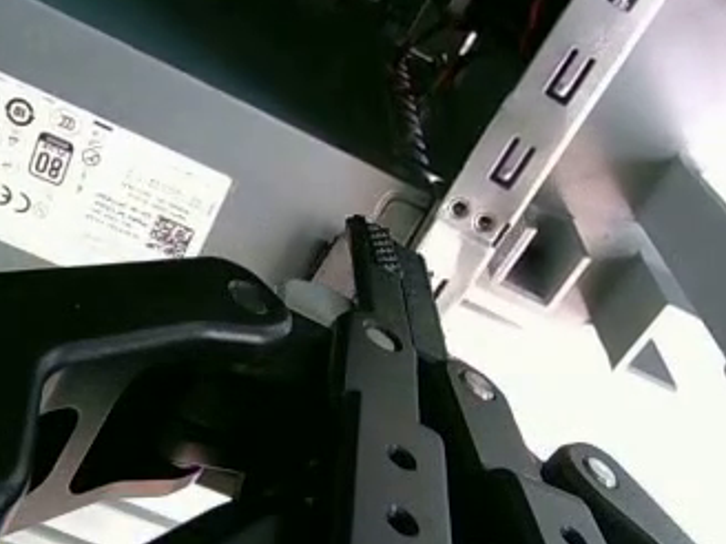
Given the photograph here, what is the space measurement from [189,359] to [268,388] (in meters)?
0.01

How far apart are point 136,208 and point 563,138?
0.10m

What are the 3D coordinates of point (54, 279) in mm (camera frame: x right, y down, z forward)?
(-36, 1, 100)

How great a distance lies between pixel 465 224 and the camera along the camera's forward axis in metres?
0.21

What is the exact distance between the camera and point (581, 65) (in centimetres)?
18.9

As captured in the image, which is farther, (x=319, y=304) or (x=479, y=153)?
(x=479, y=153)

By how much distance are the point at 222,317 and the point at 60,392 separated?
0.080ft

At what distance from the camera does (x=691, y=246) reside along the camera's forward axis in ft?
1.11

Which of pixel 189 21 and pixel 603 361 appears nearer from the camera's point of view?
pixel 189 21

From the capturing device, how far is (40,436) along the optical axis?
0.09 metres

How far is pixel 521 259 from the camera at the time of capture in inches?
14.95

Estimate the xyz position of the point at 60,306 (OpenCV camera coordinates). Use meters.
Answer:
(-0.034, 0.004, 0.096)

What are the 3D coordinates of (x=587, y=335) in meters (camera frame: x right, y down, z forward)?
(0.106, 0.030, 0.421)

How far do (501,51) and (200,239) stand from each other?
0.09m

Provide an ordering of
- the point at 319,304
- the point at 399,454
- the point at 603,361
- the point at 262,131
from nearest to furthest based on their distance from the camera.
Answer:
1. the point at 399,454
2. the point at 319,304
3. the point at 262,131
4. the point at 603,361

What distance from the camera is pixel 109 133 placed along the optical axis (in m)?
0.21

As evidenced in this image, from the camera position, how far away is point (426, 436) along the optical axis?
0.338 feet

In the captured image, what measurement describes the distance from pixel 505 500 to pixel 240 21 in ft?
0.67

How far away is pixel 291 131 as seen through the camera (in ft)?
0.69

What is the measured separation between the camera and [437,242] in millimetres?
209

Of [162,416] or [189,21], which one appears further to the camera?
[189,21]

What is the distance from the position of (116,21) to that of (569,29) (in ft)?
0.34

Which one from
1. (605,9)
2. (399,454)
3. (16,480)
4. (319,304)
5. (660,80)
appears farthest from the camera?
(660,80)
